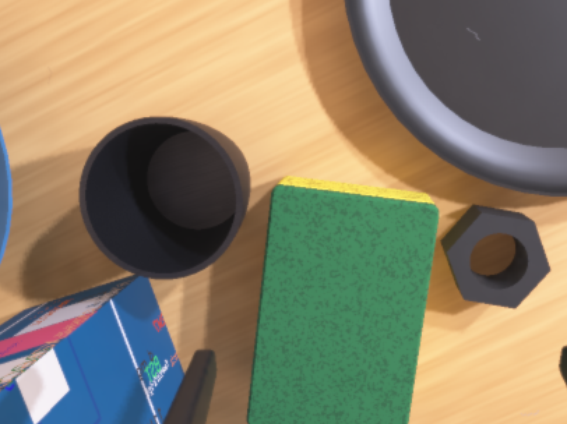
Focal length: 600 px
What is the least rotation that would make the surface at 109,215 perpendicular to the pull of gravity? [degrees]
85 degrees
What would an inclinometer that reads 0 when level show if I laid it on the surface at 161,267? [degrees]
86 degrees
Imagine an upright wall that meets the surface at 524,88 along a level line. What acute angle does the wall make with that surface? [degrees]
90 degrees
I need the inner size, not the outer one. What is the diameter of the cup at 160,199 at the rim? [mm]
47 millimetres
